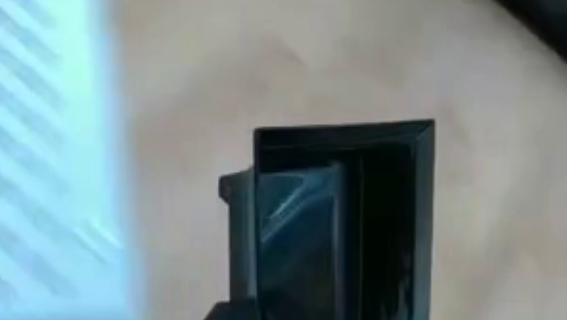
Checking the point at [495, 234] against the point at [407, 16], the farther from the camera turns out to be the point at [407, 16].
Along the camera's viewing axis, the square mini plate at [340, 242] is 0.13 metres out.
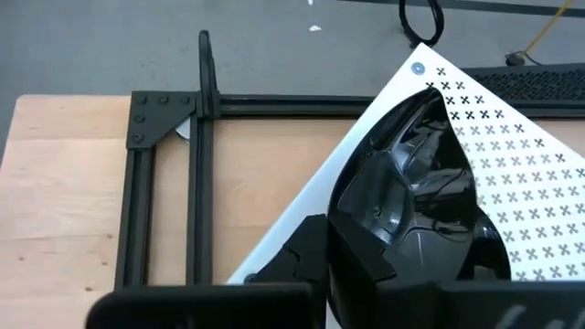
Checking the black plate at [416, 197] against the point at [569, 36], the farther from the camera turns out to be the point at [569, 36].
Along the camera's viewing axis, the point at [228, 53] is 1.32 metres out.
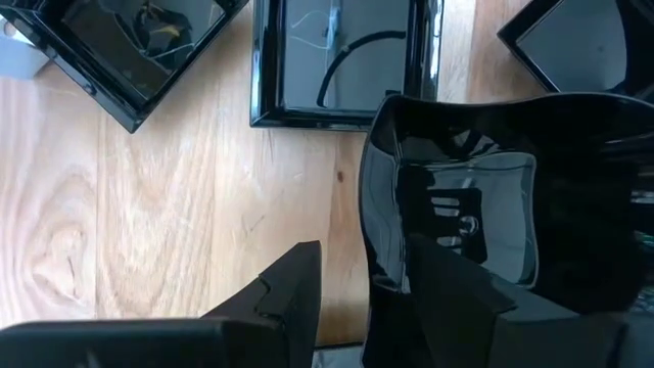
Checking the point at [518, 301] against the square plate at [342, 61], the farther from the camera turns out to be the square plate at [342, 61].
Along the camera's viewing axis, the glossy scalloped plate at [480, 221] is 0.12 metres out.
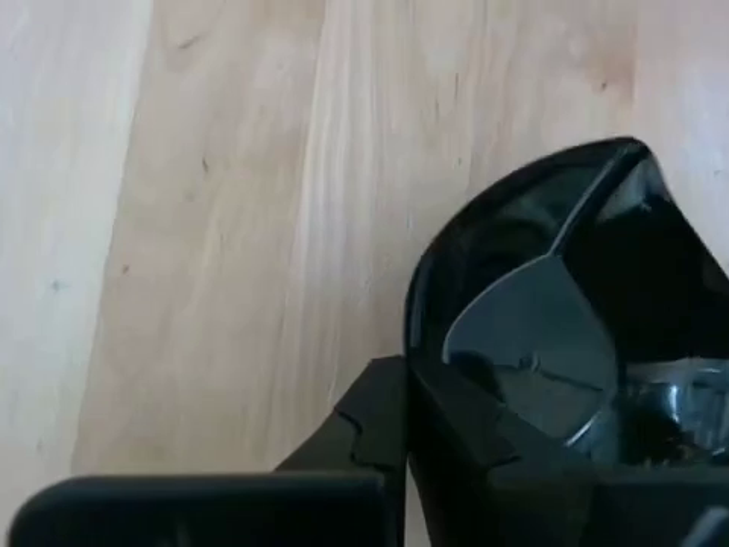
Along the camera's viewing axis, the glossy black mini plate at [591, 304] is 0.12 metres out.
